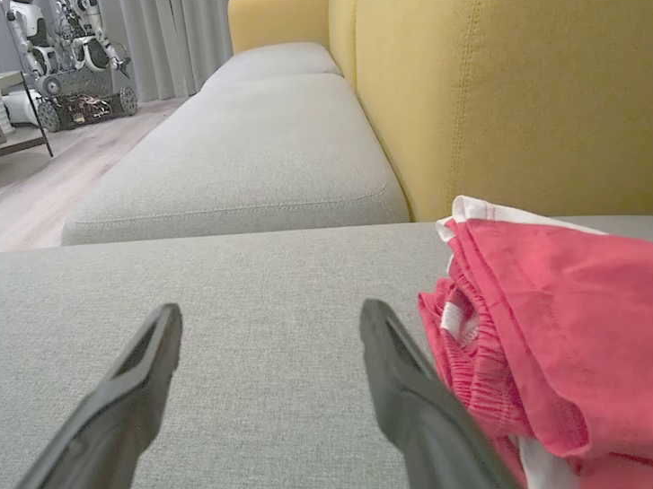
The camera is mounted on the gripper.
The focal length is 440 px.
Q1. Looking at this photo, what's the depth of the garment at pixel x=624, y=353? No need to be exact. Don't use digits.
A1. twenty centimetres

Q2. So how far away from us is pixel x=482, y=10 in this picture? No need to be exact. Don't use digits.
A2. fifty-two centimetres

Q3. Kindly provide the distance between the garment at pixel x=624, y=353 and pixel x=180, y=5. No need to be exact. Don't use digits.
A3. three hundred ninety-one centimetres

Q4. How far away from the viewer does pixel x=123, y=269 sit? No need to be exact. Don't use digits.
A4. forty-two centimetres

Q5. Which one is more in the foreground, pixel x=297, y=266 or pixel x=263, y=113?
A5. pixel x=297, y=266

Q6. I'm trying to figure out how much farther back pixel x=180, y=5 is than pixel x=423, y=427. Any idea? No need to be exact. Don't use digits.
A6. three hundred thirty-two centimetres

